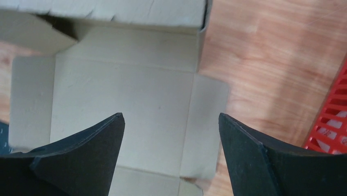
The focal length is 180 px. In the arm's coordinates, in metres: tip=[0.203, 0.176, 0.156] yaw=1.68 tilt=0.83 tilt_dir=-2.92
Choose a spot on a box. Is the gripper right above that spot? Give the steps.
Box: pixel (123, 94)
Going straight down, the gripper lands at: (179, 103)
Error right in the image ≈ -0.098 m
Error up in the image ≈ 0.016 m
Image right, in the arm's axes = (cos(yaw), sin(yaw)) = (cos(1.68), sin(1.68)) = (-0.109, 0.994)
Image up, in the arm's axes = (-sin(yaw), cos(yaw)) = (-0.994, -0.109)
Move = error right · image right + error up · image up = -0.098 · (-0.109, 0.994) + 0.016 · (-0.994, -0.109) = (-0.005, -0.099) m
Target = tip + move = (0.203, 0.176) + (-0.005, -0.099) = (0.198, 0.077) m
Distance to move = √((-0.005)² + (-0.099)²) = 0.099 m
Lined up (within 0.02 m)? 0.099 ≥ 0.02, so no
